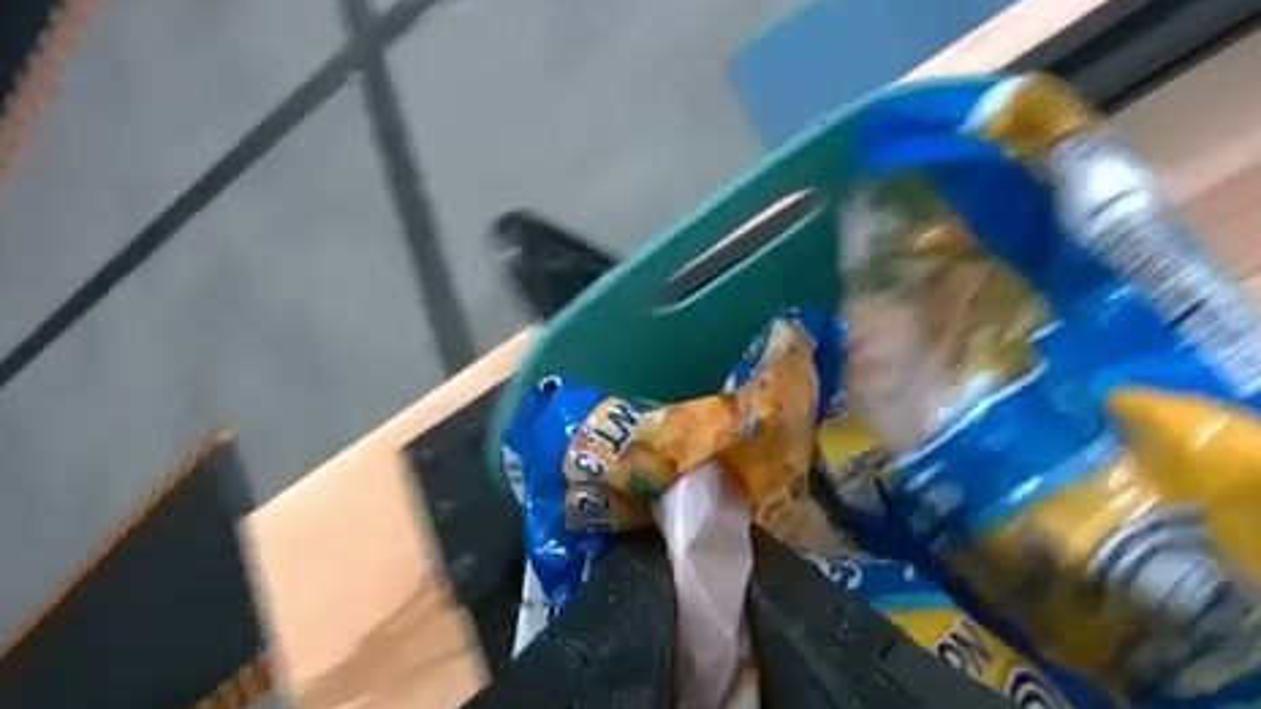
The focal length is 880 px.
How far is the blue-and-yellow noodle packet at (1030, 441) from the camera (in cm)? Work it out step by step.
True size ≈ 5.9 cm
Endpoints: (931, 555), (1199, 248)
Size in pixels = √((1199 - 931)² + (555 - 248)²) = 408 px
Distance from the camera = focal length × true size / size in pixels = 880 × 5.9 / 408 = 12.7 cm
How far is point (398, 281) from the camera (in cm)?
151.8
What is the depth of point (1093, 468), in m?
0.122
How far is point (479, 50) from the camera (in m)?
1.504
